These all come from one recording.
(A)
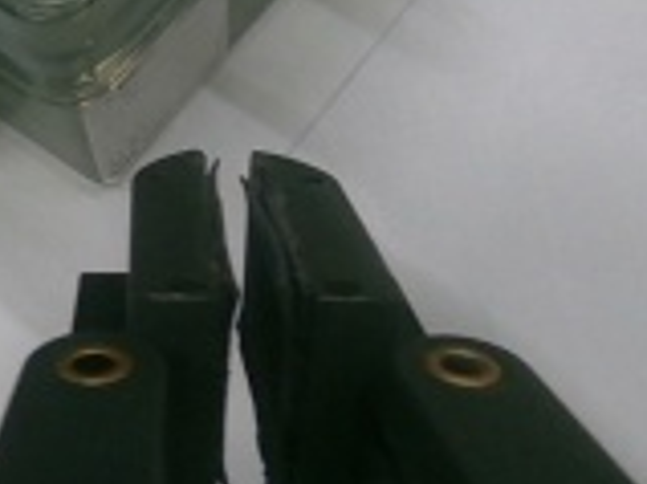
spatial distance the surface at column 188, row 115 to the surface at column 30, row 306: 0.04m
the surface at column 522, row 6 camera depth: 0.17m
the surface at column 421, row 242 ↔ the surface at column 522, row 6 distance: 0.05m
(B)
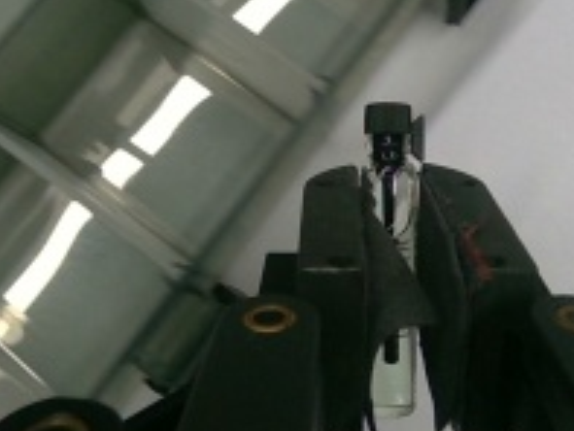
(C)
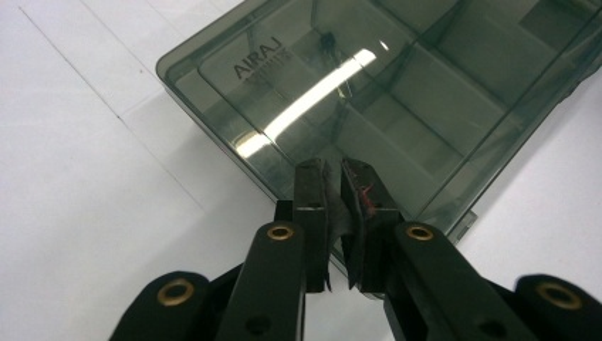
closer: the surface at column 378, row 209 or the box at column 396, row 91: the surface at column 378, row 209
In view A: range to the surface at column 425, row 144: 0.16m
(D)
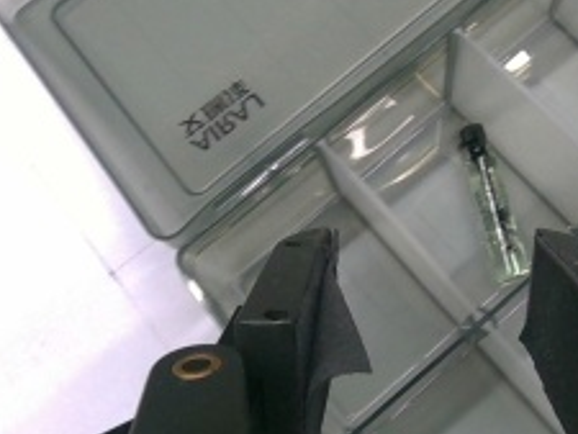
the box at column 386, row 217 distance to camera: 0.17m
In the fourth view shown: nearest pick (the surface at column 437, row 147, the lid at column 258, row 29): the surface at column 437, row 147
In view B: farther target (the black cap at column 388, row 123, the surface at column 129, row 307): the surface at column 129, row 307
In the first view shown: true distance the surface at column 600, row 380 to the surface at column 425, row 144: 0.05m
